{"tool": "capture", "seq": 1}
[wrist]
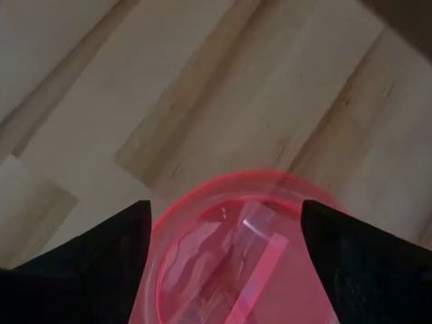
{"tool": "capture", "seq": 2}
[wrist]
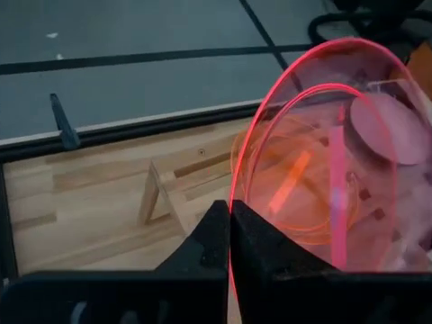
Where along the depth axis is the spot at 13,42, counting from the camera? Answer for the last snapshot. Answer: about 145.3 centimetres
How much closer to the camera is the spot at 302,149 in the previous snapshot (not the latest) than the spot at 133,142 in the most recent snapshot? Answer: 29.4 centimetres
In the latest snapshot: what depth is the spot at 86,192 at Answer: about 42.4 centimetres
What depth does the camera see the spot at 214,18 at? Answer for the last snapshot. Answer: about 205.4 centimetres
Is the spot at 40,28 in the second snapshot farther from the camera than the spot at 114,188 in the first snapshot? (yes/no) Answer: yes
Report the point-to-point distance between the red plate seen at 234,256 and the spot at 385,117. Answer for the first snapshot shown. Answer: about 13.7 centimetres
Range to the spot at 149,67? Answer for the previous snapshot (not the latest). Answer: about 16.7 centimetres
